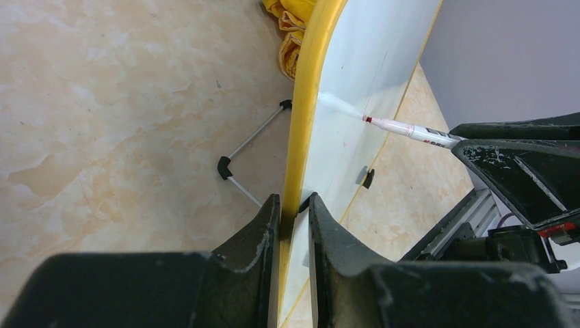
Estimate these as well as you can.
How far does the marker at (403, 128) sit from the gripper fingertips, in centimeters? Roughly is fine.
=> 11 centimeters.
